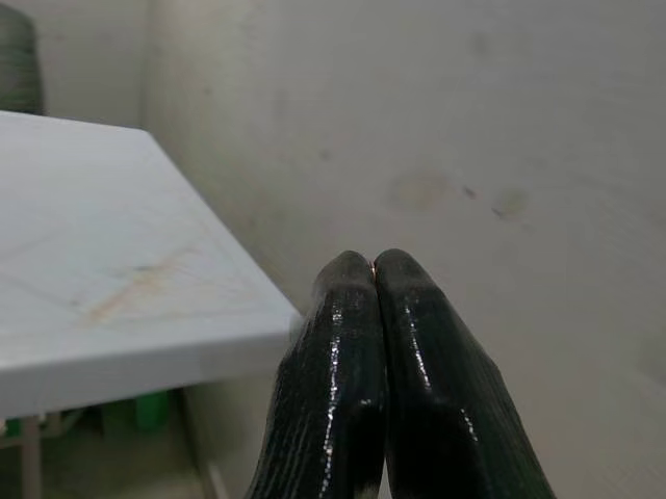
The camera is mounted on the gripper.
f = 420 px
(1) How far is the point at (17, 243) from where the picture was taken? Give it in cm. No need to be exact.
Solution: Approximately 39 cm.
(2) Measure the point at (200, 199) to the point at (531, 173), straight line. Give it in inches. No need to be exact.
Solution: That's roughly 18 in.
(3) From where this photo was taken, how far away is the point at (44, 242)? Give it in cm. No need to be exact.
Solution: 40 cm or so.
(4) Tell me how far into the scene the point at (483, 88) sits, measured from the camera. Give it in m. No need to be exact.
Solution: About 0.35 m from the camera.
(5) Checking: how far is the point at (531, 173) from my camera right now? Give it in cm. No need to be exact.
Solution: Maybe 31 cm.
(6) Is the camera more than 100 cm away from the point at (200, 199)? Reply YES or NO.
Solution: NO
